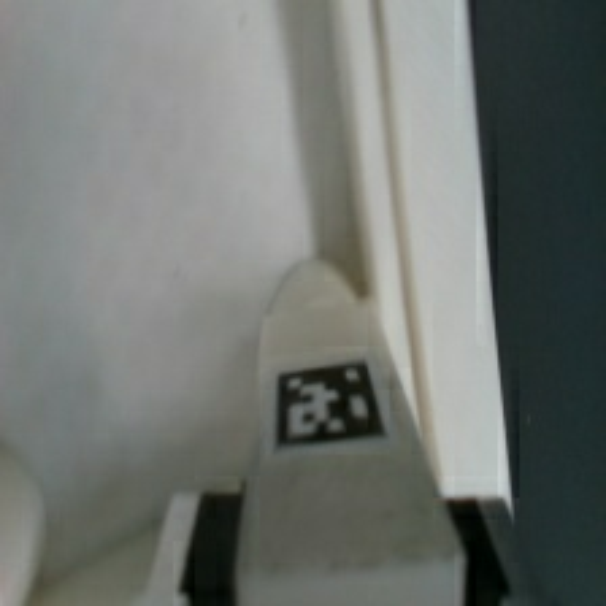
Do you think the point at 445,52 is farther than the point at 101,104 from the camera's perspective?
No

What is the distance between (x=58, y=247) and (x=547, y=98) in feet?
0.516

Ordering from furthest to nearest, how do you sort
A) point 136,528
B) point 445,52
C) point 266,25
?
point 136,528, point 266,25, point 445,52

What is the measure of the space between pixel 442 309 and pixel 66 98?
11.3cm

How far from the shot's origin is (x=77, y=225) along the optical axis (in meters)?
0.131

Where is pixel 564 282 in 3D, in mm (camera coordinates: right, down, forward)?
(90, -3, 150)

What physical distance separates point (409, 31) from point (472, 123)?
0.069 ft

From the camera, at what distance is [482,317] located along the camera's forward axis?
118 mm

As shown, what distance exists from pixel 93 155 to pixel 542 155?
0.142m

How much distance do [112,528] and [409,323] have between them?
0.109 m

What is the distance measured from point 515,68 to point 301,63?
0.068m

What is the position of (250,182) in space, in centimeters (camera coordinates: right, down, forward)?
(-1.8, -2.0, 13.3)

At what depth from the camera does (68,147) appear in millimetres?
128

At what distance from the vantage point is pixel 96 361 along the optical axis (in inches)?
5.47

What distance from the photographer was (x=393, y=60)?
0.105 m

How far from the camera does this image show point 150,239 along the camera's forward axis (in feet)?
0.439

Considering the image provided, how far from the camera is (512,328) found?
151mm

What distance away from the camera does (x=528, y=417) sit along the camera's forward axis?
158 mm

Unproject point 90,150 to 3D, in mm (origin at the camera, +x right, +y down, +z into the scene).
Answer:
(-65, -25, 128)

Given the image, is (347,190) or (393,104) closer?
(393,104)

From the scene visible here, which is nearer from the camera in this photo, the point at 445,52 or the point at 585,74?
the point at 445,52

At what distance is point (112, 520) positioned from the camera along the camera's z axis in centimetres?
14.8

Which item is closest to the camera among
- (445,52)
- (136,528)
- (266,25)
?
(445,52)
